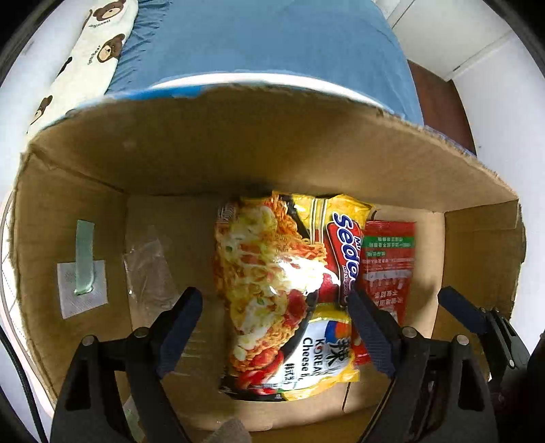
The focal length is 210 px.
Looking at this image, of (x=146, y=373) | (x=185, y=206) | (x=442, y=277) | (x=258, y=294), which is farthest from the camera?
(x=442, y=277)

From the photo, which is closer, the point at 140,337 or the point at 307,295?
the point at 140,337

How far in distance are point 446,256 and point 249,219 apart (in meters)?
0.23

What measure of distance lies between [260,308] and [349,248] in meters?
0.07

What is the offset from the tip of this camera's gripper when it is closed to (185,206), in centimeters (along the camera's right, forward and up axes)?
(-6.5, 1.0, 5.2)

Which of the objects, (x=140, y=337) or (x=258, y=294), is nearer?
(x=140, y=337)

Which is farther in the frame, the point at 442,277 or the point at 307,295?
the point at 442,277

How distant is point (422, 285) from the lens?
176 millimetres

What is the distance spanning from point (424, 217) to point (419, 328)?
126 mm

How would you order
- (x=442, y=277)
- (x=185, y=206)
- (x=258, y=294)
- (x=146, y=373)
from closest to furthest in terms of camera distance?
(x=146, y=373) → (x=258, y=294) → (x=185, y=206) → (x=442, y=277)

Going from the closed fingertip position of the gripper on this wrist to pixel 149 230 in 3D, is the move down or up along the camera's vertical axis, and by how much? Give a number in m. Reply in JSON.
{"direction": "up", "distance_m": 0.035}

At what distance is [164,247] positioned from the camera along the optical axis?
13.7cm

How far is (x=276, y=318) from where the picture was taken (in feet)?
0.37

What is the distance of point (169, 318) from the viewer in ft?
0.25

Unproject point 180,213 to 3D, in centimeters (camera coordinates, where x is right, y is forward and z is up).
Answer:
(-6.9, 14.0, 1.2)

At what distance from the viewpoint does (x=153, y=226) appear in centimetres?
13.6

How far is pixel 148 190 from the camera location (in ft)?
0.41

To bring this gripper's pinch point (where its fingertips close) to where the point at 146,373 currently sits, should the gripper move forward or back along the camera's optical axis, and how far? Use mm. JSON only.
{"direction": "back", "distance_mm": 84}

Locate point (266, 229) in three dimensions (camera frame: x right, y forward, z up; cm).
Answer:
(-0.5, 11.6, 0.1)

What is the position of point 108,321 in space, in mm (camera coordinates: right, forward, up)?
(-114, 98, -63)

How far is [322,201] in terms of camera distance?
12.9cm

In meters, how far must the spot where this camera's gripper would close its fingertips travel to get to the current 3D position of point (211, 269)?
0.05

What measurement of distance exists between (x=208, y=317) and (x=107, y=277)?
8.0 cm

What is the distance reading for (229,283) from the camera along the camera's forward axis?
0.377 feet

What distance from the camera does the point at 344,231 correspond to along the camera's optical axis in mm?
128

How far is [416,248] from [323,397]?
0.568 feet

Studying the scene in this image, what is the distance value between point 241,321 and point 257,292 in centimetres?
2.0
